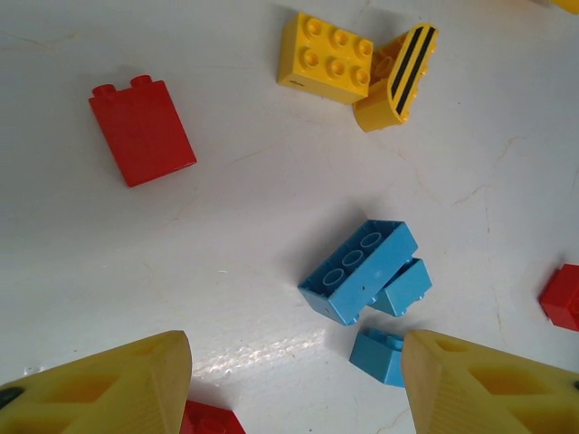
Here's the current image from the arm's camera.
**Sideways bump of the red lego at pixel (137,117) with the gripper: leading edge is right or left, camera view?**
left

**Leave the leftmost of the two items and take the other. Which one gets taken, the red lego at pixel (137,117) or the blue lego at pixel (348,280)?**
the blue lego

